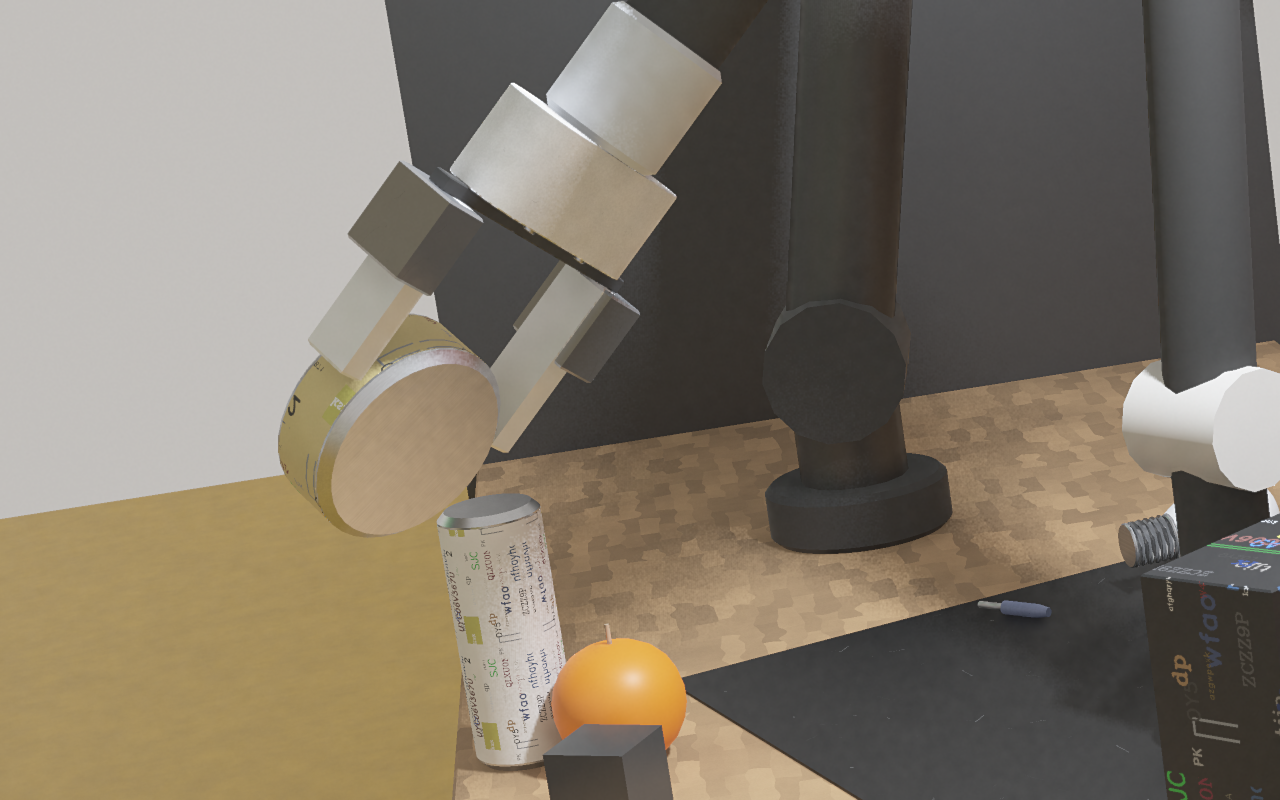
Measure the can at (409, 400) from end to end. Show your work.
True span ≈ 8.3 cm
Opposite edges: (316, 507), (461, 342)
Apparent span = √((461 − 316)² + (507 − 342)²) = 220 px
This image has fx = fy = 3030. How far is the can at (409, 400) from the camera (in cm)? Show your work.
Depth = focal length × true span ÷ apparent span = 3030 × 8.3 ÷ 220 = 114.3 cm
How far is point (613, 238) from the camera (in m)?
1.165
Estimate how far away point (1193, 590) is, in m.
1.134
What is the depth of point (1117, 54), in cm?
220.4
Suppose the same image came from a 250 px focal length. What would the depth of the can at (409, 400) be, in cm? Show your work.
Depth = focal length × true span ÷ apparent span = 250 × 8.3 ÷ 220 = 9.4 cm
